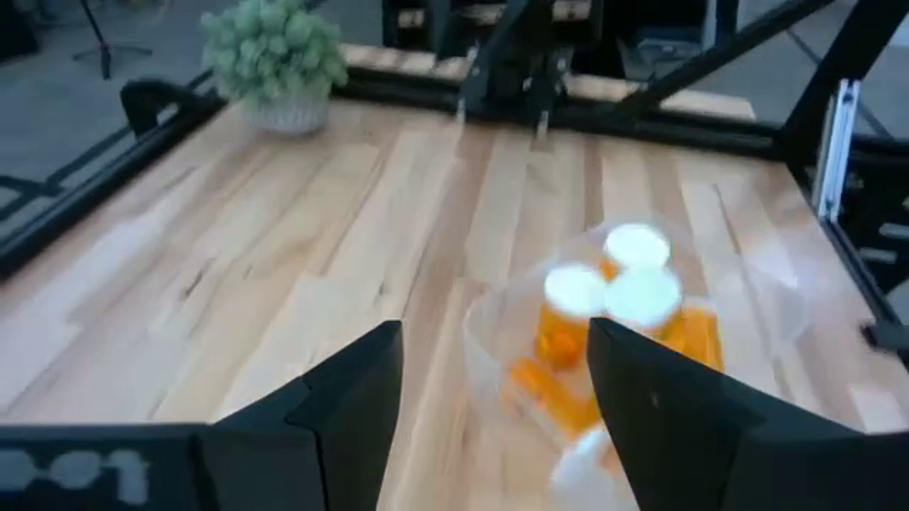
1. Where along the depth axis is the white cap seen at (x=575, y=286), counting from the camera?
31 cm
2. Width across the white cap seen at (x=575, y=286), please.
4 cm
